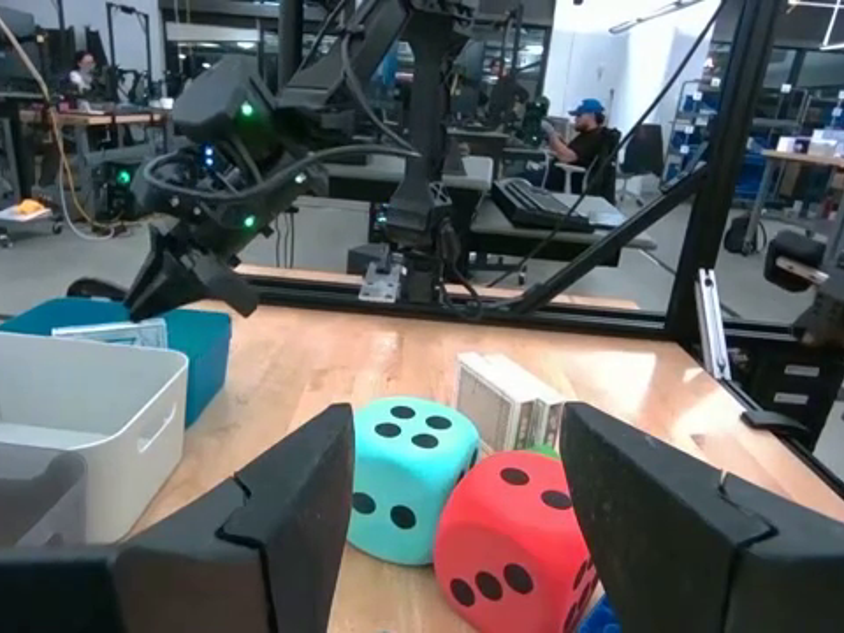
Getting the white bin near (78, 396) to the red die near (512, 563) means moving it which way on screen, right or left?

right

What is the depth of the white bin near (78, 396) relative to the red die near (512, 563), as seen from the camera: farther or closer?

farther

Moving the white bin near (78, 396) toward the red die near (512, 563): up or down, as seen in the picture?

down

